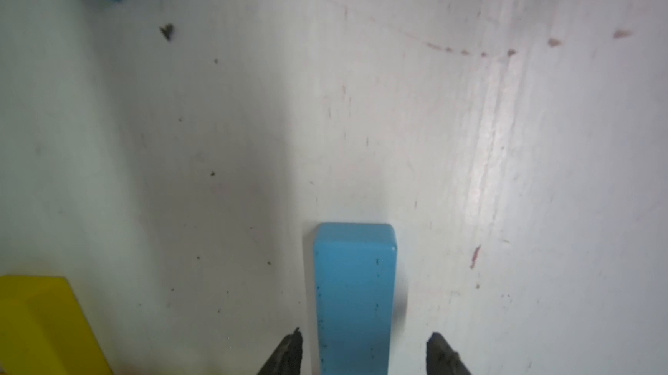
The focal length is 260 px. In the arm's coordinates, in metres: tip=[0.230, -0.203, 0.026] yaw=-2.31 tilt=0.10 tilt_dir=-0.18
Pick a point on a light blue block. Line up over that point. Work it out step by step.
Light blue block: pixel (354, 321)
Going straight down, the gripper lands at: (365, 333)
Gap right in the image ≈ -0.004 m
Gap up in the image ≈ 0.006 m
Image right, in the arm's axes = (cos(yaw), sin(yaw)) = (cos(-2.31), sin(-2.31)) = (-0.674, -0.739)
Image up, in the arm's axes = (-sin(yaw), cos(yaw)) = (0.739, -0.674)
Move = gap right · image right + gap up · image up = -0.004 · (-0.674, -0.739) + 0.006 · (0.739, -0.674) = (0.007, -0.001) m
Target = tip + move = (0.230, -0.203) + (0.007, -0.001) = (0.237, -0.204) m
Length of the move = √(0.007² + (-0.001)²) = 0.007 m
Already lined up (within 0.02 m)? 0.007 < 0.02, so yes
